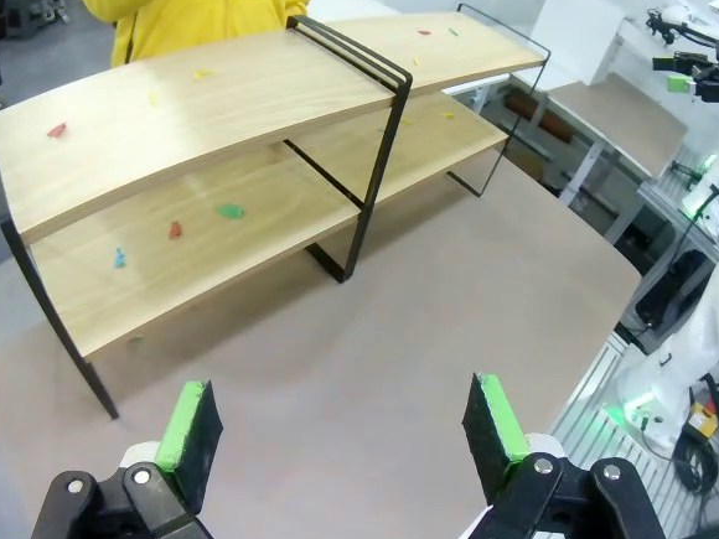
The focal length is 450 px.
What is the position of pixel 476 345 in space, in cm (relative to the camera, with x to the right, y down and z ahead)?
(18.9, 12.2, 70.4)

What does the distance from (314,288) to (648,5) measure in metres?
3.267

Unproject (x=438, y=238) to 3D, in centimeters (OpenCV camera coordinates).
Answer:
(14.9, -5.8, 84.0)

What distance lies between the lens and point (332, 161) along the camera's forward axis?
2.165 feet

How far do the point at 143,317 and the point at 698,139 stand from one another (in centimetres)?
323.9

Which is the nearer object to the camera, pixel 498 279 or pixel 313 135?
pixel 313 135

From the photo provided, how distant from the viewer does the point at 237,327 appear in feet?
2.067

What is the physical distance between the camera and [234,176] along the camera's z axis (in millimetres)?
596

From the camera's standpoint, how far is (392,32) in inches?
23.21

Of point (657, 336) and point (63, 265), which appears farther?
point (657, 336)

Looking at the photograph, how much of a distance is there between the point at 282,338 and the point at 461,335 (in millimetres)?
287

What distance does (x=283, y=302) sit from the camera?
0.676 metres

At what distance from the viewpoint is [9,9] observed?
2.239 meters

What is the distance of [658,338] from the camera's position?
1.781m

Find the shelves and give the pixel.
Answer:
[197, 104]

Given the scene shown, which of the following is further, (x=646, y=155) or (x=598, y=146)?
(x=598, y=146)

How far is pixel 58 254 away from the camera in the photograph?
0.447 metres

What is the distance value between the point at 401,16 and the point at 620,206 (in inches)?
109.25
